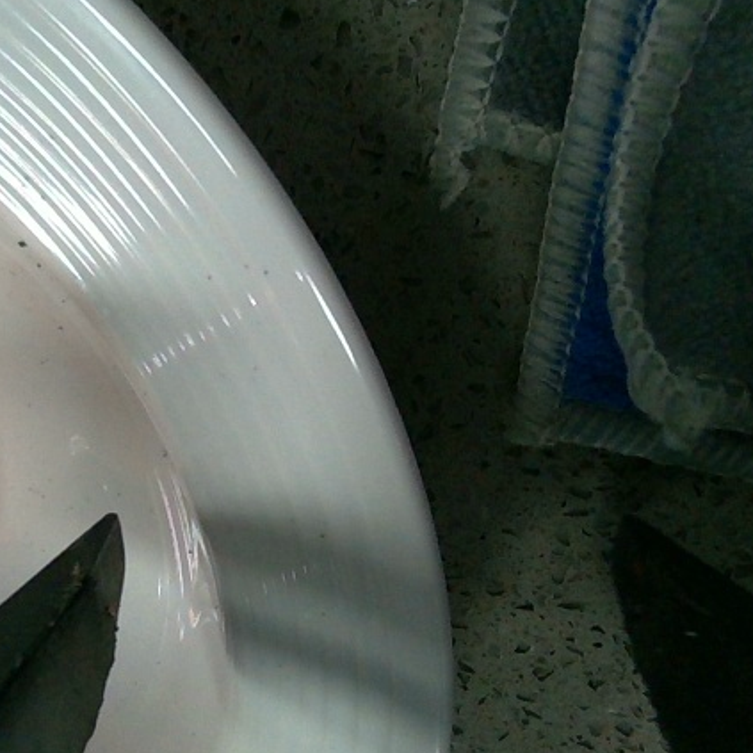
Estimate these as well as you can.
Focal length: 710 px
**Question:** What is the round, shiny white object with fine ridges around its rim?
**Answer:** It is a white plate, only partly in view.

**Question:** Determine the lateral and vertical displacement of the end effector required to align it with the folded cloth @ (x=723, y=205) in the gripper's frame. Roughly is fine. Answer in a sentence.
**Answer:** Move the gripper 0.04 meters to the right and 0.05 meters up.

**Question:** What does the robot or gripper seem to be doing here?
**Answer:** Possibly reaching to grasp the plate's rim

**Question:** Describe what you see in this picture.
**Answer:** Two dark gripper tips are at the bottom, one over part of a white plate on the left and one over a speckled countertop, with gray and blue cloths with stitched edges at the upper right.

